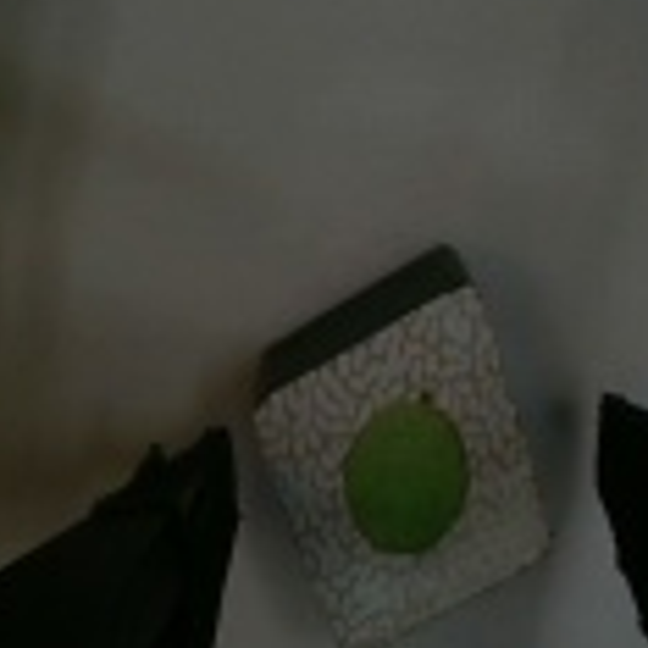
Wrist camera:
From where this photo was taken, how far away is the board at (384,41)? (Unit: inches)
Around 5 inches.

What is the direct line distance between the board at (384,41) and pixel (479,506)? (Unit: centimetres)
Around 5 centimetres.

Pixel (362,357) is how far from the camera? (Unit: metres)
Around 0.12 metres.

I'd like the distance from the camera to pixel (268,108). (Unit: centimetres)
Around 13 centimetres.

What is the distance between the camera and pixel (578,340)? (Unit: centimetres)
Around 13 centimetres.

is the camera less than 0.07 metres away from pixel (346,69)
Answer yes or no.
No.

